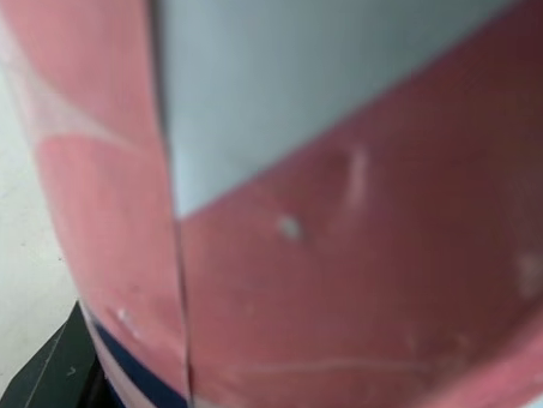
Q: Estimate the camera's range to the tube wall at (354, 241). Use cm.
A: 5.4 cm
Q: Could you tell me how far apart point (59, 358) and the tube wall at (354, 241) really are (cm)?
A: 4.9 cm
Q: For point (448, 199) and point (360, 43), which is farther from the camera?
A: point (360, 43)
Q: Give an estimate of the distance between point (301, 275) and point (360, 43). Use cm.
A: 5.8 cm
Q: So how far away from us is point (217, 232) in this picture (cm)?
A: 6.2 cm
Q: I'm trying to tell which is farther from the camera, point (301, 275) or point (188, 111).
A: point (188, 111)
